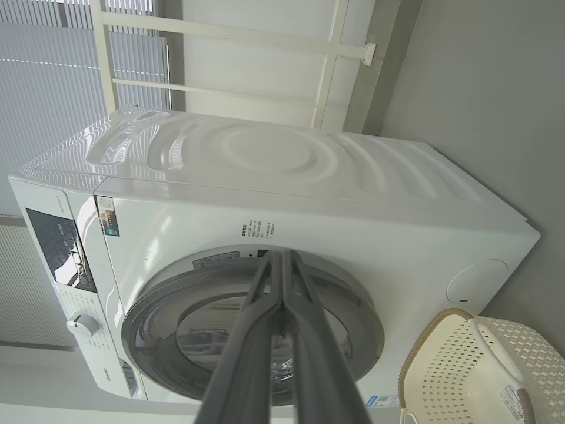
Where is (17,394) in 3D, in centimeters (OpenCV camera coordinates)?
(-147.5, 101.9, 146.4)

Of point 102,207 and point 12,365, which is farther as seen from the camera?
point 12,365

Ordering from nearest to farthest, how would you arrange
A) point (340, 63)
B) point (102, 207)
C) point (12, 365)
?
point (102, 207), point (340, 63), point (12, 365)

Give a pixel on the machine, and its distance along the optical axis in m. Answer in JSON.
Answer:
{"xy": [308, 170], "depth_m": 0.520}

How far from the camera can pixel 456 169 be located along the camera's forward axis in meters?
0.630

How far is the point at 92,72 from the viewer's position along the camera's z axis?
1003mm

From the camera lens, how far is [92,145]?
48.2 centimetres

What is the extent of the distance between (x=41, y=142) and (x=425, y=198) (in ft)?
4.616

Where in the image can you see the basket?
(491,377)

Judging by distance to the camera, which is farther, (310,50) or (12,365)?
(12,365)

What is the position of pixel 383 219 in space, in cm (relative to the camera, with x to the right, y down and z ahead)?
(14.5, 1.1, 42.1)

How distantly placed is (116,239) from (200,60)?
86.8 centimetres

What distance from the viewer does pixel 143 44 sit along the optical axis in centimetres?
98.6

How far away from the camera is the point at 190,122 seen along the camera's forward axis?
0.644m

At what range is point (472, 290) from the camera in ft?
1.689

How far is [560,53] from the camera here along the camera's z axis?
17.98 inches

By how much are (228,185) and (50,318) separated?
5.981 ft

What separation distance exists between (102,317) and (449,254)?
61.5 cm

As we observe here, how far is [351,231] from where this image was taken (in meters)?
0.426
